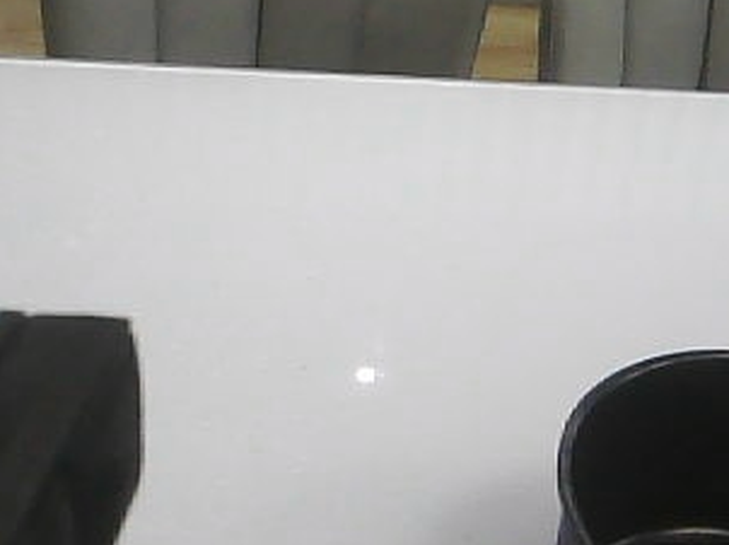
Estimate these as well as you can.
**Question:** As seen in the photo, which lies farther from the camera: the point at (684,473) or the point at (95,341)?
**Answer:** the point at (684,473)

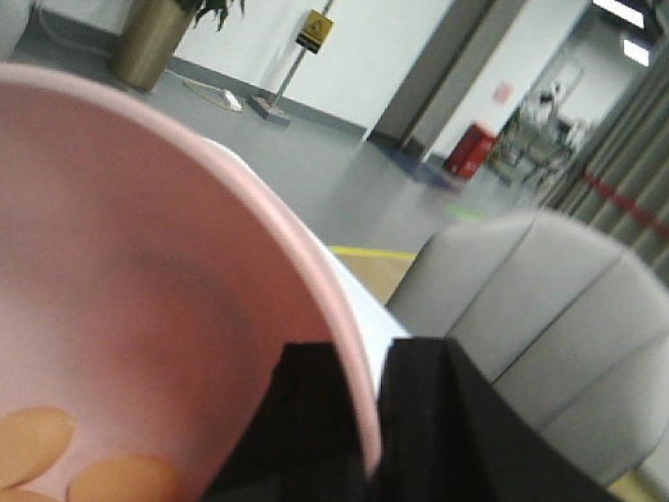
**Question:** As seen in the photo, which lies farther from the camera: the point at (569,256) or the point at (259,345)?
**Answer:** the point at (569,256)

